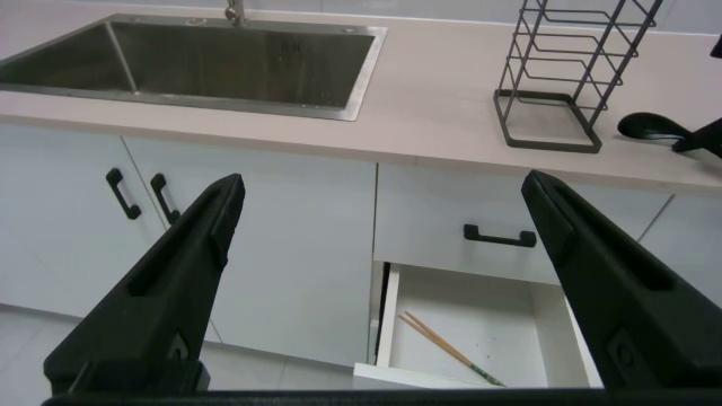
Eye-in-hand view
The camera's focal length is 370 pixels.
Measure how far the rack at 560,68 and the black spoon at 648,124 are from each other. Measured in 3D, the distance from the rack at 560,68 to the black spoon at 648,124 is 254 mm.
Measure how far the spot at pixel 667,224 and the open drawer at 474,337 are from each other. Measured in 3D, the distance from the spot at pixel 667,224 to the open drawer at 474,337 is 369 mm.
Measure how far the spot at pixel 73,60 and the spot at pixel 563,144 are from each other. Measured in 3D, the distance from the spot at pixel 73,60 to the spot at pixel 563,144 is 957 mm.
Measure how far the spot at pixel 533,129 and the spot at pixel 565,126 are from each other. Measured in 3D, the distance from the spot at pixel 533,129 to the spot at pixel 565,126 is 48 mm.
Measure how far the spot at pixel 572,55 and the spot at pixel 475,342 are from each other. Measured in 3D, the distance from the spot at pixel 572,55 to the spot at pixel 475,342 is 593 mm.
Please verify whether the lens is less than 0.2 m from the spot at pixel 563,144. no
